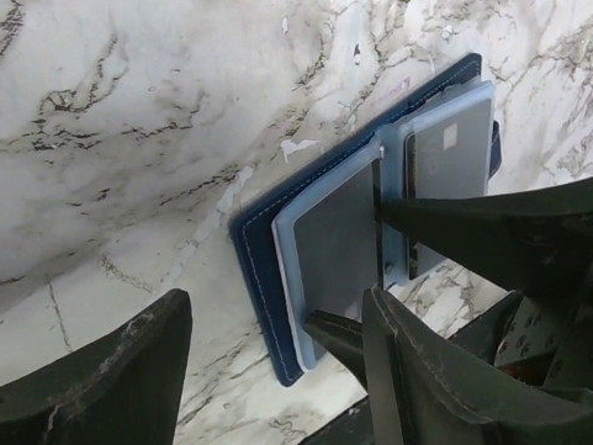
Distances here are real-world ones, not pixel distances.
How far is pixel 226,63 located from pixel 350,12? about 5.7 centimeters
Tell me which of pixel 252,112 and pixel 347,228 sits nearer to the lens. pixel 252,112
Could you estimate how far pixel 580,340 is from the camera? about 17.7 centimeters
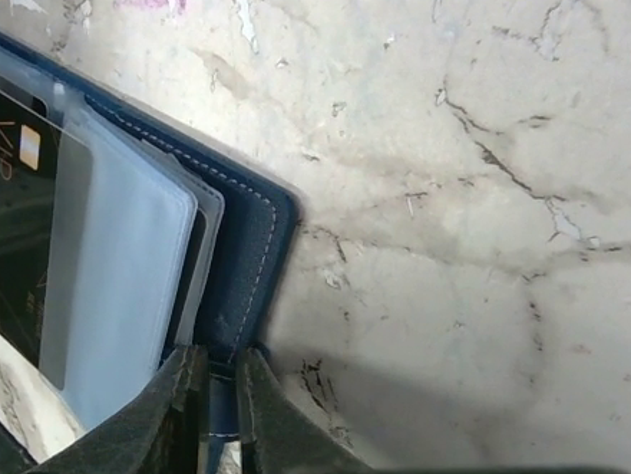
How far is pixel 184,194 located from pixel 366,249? about 4.4 centimeters
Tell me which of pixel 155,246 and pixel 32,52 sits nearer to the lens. pixel 155,246
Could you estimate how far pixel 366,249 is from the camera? about 13.8 centimeters
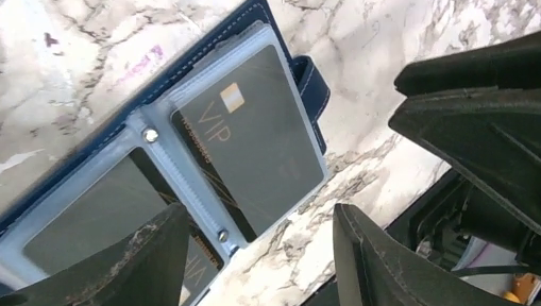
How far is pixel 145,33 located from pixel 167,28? about 1.0 centimeters
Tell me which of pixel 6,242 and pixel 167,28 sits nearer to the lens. pixel 6,242
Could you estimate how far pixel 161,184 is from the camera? about 18.6 centimeters
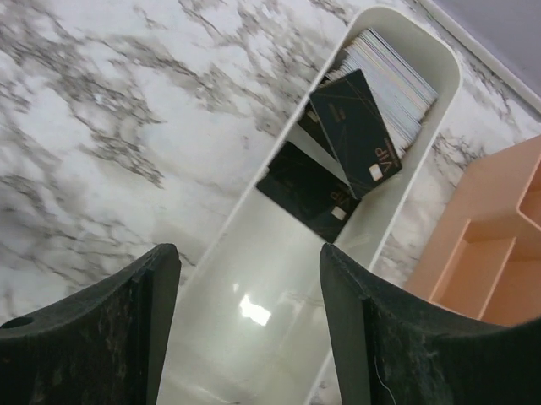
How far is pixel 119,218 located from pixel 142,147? about 6.3 centimeters
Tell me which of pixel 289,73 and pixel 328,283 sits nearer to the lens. pixel 328,283
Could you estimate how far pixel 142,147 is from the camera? about 30.3 centimeters
